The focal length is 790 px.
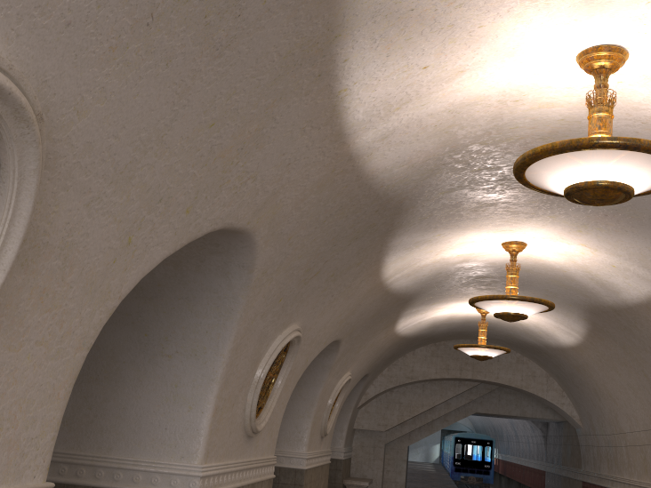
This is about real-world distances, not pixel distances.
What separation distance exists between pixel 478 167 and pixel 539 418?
15.3 metres

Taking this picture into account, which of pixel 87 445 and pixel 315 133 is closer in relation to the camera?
pixel 315 133

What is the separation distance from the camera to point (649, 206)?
7.20 metres

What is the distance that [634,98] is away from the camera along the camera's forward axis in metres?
5.39

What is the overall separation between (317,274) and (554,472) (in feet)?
56.8

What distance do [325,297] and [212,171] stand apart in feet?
14.3

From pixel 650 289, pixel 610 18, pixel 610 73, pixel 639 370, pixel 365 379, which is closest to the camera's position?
pixel 610 18

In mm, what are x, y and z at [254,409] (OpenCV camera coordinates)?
(-691, 1618, 7664)

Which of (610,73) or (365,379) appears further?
(365,379)

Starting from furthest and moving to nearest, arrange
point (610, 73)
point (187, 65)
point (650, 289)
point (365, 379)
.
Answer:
point (365, 379) → point (650, 289) → point (610, 73) → point (187, 65)

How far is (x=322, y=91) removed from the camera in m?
4.41

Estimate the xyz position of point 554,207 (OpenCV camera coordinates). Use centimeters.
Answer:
(231, -37, 796)

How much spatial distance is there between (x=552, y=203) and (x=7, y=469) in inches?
232

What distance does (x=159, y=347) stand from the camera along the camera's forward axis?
6.51m

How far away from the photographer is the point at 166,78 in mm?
3324

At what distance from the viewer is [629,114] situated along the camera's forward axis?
5638 mm

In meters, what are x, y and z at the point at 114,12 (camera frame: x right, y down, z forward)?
(-0.74, -0.81, 2.80)

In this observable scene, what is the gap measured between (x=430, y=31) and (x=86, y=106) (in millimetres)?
2089

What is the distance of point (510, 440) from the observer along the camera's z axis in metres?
33.6

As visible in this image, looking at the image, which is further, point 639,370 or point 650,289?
point 639,370

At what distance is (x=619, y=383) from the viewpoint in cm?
1344

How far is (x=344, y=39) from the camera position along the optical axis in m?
4.04

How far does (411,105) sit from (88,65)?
2.73 metres
